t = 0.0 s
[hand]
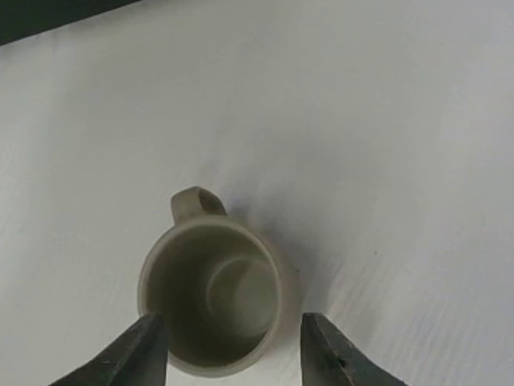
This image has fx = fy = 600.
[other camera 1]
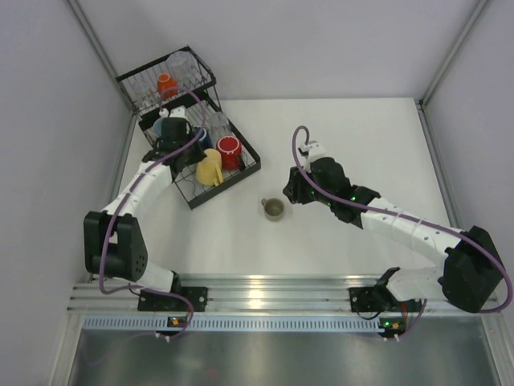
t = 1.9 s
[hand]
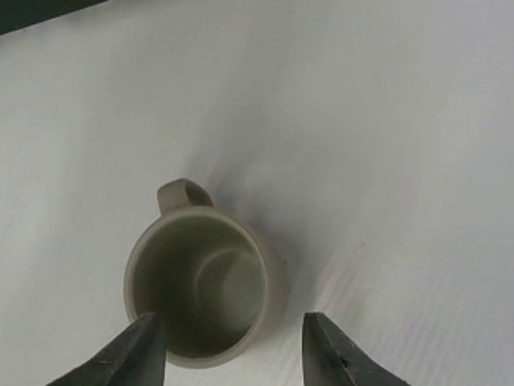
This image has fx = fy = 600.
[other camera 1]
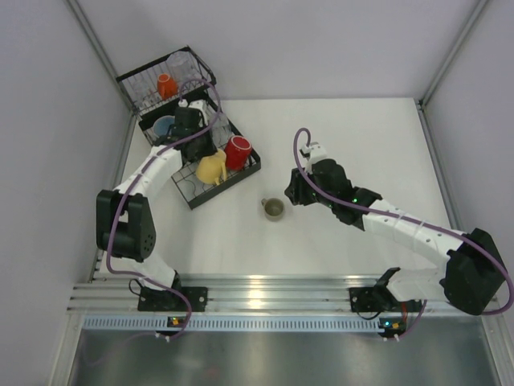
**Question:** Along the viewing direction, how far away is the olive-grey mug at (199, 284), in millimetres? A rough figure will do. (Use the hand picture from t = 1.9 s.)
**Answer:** 290

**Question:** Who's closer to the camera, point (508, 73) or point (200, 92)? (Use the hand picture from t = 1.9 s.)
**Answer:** point (508, 73)

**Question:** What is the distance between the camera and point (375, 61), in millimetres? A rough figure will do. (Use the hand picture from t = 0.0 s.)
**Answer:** 297

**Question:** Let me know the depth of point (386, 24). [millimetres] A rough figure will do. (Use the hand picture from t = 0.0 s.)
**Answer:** 299

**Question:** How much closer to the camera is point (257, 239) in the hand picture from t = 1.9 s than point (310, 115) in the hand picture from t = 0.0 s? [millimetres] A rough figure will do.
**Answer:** 58

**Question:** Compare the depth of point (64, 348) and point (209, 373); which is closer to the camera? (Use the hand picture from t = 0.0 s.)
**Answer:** point (209, 373)

